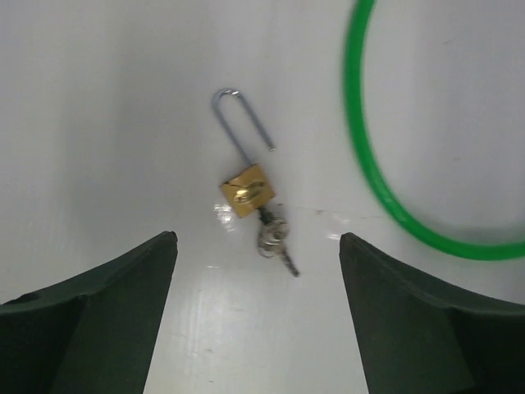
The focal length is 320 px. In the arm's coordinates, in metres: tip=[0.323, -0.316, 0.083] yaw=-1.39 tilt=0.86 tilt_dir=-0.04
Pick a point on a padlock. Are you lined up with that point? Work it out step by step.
Padlock: pixel (248, 192)
Where the gripper would land if lowered straight down: (232, 224)
Gap right in the image ~ 0.009 m
Gap up in the image ~ 0.022 m
Image right, in the arm's axes = (cos(yaw), sin(yaw)) = (cos(-1.39), sin(-1.39)) = (0.180, -0.984)
Image up, in the arm's axes = (-sin(yaw), cos(yaw)) = (0.984, 0.180)
Move = gap right * image right + gap up * image up = 0.009 * (0.180, -0.984) + 0.022 * (0.984, 0.180) = (0.023, -0.005) m
New position = tip + move = (0.323, -0.316) + (0.023, -0.005) = (0.346, -0.321) m
Distance to move = sqrt(0.023**2 + (-0.005)**2) = 0.024 m
Lined up (within 0.02 m)? 0.024 >= 0.02, so no
